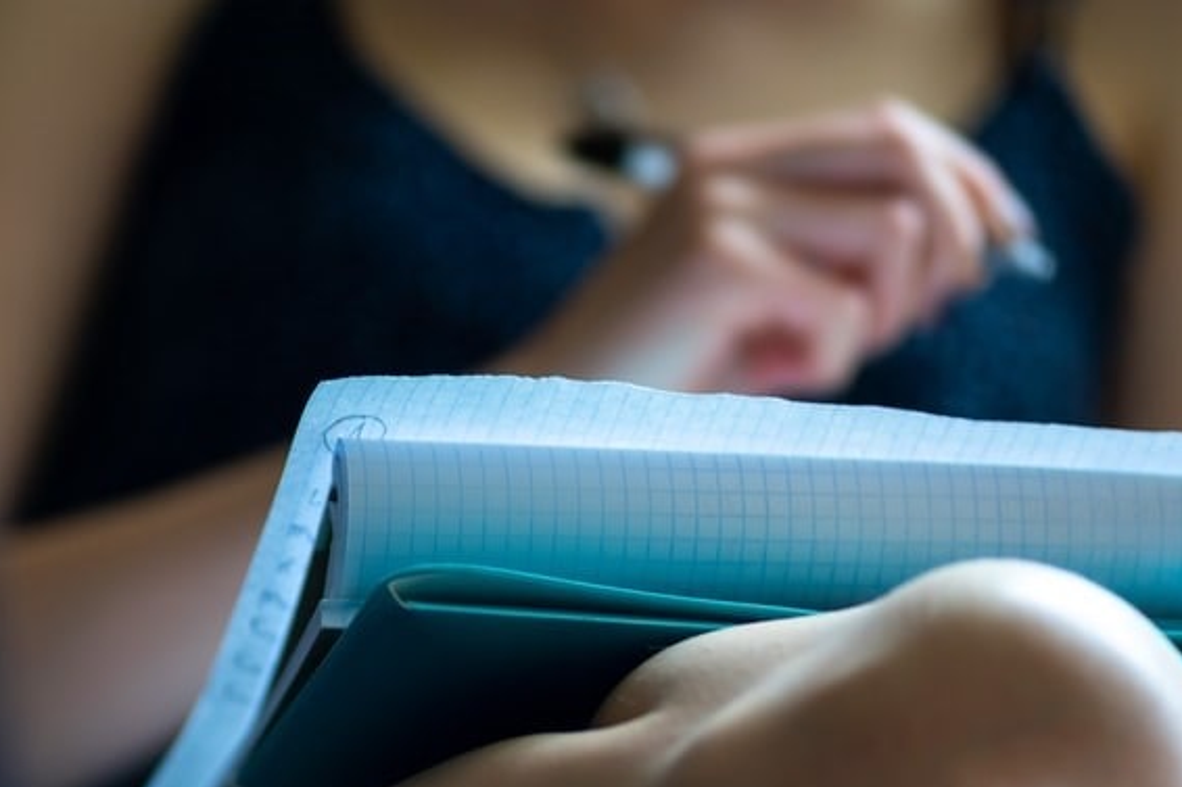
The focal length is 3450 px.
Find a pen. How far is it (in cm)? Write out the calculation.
Position in the image: (660, 172)
Edges: (566, 138), (1053, 266)
Size in the image = sqrt((1053 - 566)**2 + (266 - 138)**2) = 504 px
True size ~ 12.4 cm
Distance = focal length * true size / size in the image = 3450 * 12.4 / 504 = 84.9 cm
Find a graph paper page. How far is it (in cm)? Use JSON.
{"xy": [821, 527], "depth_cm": 50.3}
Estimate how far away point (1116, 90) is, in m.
0.919
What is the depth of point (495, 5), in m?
0.932
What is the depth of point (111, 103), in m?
0.926
